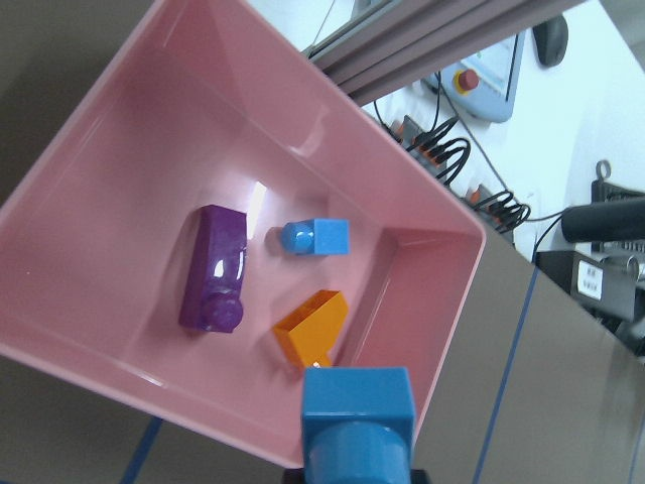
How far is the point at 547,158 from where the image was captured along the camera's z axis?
86.7 cm

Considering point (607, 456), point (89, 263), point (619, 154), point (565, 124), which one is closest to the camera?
point (89, 263)

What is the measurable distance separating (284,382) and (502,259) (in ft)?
1.123

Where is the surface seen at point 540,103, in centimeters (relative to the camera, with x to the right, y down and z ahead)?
(40.1, -26.1, 86.3)

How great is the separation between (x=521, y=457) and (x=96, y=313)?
0.554 m

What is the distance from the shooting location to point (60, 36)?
329 millimetres

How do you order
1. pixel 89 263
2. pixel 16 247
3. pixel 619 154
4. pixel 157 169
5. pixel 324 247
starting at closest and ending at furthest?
pixel 16 247
pixel 89 263
pixel 157 169
pixel 324 247
pixel 619 154

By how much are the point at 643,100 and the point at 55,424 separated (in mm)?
1327

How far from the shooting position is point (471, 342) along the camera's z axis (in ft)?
1.850

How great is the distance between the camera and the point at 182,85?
0.375 m

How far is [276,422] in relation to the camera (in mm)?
411

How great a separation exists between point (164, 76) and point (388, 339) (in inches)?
11.82

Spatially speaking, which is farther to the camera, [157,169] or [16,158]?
[157,169]

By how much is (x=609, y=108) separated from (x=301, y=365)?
0.975 meters

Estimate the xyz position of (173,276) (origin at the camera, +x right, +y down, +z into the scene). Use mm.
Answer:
(-116, 25, 366)

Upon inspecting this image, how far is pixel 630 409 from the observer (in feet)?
2.601

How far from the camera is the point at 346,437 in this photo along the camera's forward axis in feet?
0.396

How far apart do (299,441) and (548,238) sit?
640mm

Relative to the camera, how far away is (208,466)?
0.375 metres

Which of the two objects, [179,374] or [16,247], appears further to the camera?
[179,374]

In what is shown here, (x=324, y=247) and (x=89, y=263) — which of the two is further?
(x=324, y=247)

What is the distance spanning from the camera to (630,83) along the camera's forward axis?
3.554ft

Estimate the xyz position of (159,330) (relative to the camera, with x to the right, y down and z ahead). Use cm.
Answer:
(-12.5, 6.5, 35.8)
